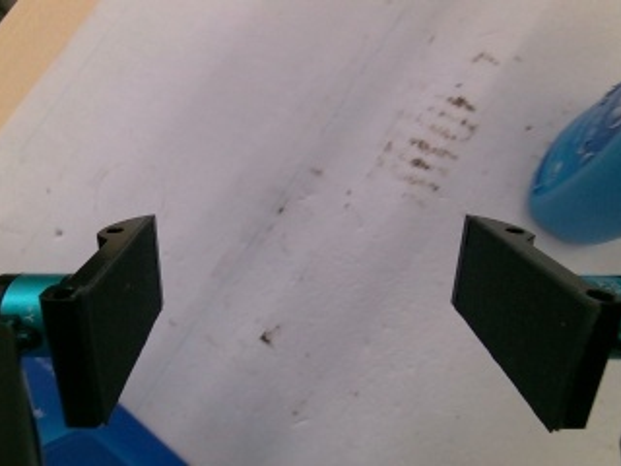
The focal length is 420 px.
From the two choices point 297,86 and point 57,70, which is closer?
point 297,86

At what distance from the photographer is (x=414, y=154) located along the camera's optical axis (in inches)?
10.18

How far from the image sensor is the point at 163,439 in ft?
0.769

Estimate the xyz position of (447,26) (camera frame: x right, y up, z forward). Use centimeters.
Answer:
(8.6, 13.1, 27.5)

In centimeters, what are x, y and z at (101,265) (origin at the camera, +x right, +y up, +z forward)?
(-4.0, -0.6, 7.7)

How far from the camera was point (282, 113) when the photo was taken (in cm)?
27.1

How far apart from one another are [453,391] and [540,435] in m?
0.045

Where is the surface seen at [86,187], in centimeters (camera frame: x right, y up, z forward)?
(-15.2, 3.1, 27.3)

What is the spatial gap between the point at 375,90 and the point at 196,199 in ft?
0.433

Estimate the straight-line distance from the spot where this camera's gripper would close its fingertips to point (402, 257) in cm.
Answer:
14.3

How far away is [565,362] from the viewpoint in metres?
0.074

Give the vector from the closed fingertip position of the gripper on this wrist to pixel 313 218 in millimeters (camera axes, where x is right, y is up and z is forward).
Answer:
(2, 16, 141)

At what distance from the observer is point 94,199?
0.887 ft

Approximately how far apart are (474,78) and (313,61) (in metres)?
0.100

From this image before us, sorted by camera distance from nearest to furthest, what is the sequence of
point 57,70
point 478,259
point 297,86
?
point 478,259
point 297,86
point 57,70

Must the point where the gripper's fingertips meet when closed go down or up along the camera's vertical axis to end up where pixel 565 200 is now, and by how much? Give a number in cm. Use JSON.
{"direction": "up", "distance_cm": 2.2}

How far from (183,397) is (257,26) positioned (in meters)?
0.245

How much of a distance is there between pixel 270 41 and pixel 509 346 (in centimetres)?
25.5

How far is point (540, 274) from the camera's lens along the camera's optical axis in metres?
0.081

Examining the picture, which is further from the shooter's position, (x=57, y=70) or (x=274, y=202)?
(x=57, y=70)

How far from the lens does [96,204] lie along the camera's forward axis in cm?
26.9

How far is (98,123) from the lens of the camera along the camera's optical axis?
0.926 feet

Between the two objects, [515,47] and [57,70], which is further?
[57,70]

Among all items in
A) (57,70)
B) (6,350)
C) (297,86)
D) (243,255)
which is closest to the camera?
(6,350)

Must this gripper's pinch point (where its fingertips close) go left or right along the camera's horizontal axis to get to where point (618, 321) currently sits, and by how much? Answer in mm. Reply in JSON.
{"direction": "right", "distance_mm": 48}

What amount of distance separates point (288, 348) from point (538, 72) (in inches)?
8.69

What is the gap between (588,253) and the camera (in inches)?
9.44
